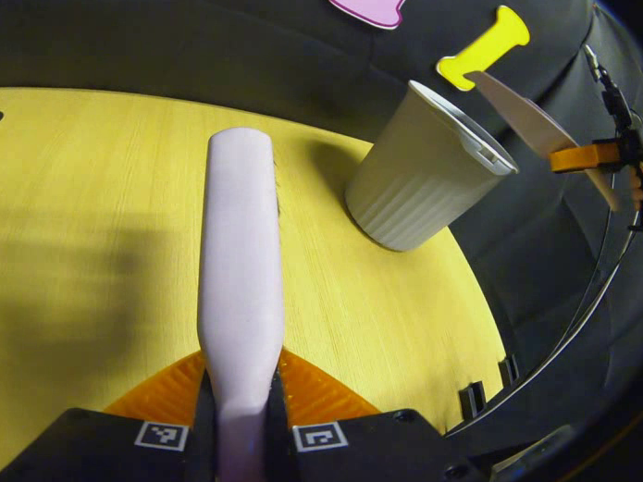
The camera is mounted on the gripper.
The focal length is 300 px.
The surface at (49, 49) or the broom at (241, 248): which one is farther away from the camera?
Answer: the surface at (49, 49)
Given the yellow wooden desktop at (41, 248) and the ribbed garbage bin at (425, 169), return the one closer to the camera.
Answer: the yellow wooden desktop
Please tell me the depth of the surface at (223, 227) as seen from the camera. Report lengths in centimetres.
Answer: 11.4 centimetres
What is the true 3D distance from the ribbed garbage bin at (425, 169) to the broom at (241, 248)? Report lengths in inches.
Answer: 13.5 inches
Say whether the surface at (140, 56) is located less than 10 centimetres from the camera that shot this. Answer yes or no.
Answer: no
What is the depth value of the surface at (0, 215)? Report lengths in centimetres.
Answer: 18.1 centimetres
